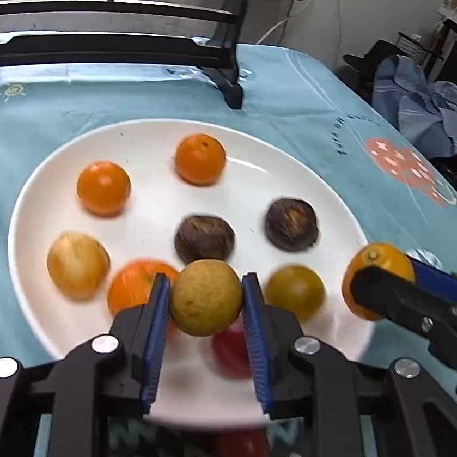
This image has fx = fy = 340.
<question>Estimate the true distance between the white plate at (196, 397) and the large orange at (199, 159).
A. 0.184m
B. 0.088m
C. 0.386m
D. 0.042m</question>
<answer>A</answer>
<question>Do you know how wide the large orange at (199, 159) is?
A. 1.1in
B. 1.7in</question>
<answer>B</answer>
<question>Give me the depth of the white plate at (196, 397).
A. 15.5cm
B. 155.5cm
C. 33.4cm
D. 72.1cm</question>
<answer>A</answer>
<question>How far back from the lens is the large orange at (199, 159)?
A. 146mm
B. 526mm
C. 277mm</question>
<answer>C</answer>
